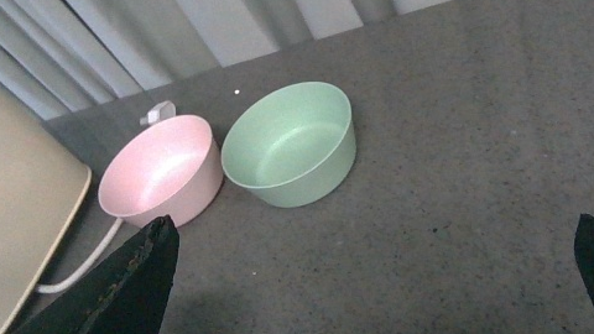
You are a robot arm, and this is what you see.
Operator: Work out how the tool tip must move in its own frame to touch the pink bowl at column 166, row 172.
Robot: The TCP reaches the pink bowl at column 166, row 172 after a tool-frame translation of 6.5 inches to the left, 9.0 inches down and 12.8 inches forward.
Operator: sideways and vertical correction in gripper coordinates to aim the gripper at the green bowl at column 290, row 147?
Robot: To center the green bowl at column 290, row 147 on the tool axis, the gripper moves 1.5 inches to the left and 7.2 inches down.
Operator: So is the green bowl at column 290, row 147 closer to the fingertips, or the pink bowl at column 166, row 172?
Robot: Comparing distances from the fingertips to the green bowl at column 290, row 147 and to the pink bowl at column 166, row 172, the shorter one belongs to the green bowl.
